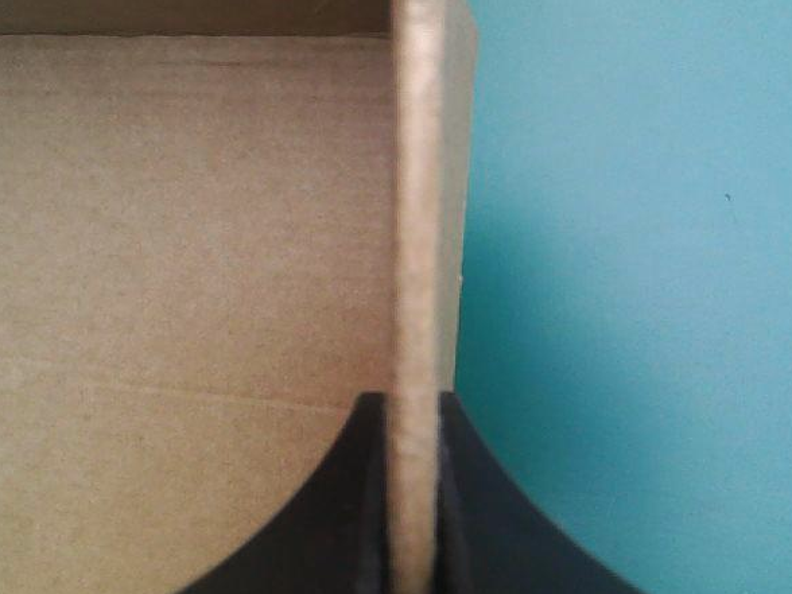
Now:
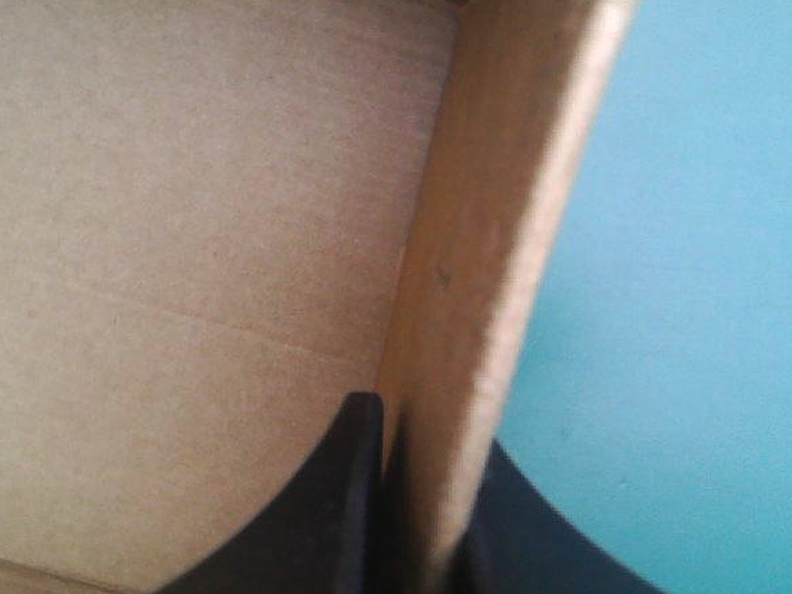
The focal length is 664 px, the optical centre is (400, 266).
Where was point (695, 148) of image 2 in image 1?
[647, 262]
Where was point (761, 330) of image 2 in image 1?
[715, 382]
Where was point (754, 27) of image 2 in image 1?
[674, 185]
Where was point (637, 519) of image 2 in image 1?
[644, 526]
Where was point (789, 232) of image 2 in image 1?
[723, 312]
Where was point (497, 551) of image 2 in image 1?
on the gripper
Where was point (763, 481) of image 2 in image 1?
[737, 496]
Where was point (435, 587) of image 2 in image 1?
moved
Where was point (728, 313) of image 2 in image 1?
[688, 370]
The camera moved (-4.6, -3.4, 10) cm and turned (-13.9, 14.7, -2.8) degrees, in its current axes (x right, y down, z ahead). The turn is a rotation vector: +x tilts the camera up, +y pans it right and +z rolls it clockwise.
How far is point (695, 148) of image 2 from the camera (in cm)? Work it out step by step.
Same point in image 1: (647, 262)
Lens distortion: small
Without the rotation = (647, 262) rotated by (13.9, -14.7, 2.8) degrees = (474, 110)
Disparity in x = 474 - 695 = -221 px
Pixels from centre = 474 - 400 = 74 px
Depth = (focal length * move right - pixels from centre * move ahead) / disparity = (664 * (-4.6) - 74 * 10) / (-221) = (-3054.4 - 740) / (-221) = -3794.4 / (-221) = 17.2 cm
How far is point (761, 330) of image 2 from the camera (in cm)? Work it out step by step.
Same point in image 1: (715, 382)
Lens distortion: small
Without the rotation = (715, 382) rotated by (13.9, -14.7, 2.8) degrees = (520, 226)
Disparity in x = 520 - 761 = -241 px
Pixels from centre = 520 - 400 = 120 px
Depth = (focal length * move right - pixels from centre * move ahead) / disparity = (664 * (-4.6) - 120 * 10) / (-241) = (-3054.4 - 1200) / (-241) = -4254.4 / (-241) = 17.7 cm
